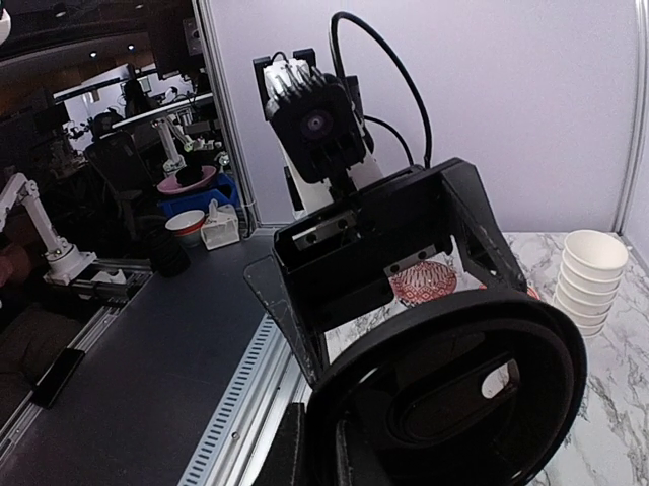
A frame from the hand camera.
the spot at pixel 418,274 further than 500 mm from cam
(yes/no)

yes

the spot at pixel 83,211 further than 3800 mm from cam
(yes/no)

no

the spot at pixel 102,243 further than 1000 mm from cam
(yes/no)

yes

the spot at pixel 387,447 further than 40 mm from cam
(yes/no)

yes

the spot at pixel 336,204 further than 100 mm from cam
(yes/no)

yes

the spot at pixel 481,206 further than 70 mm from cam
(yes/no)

yes

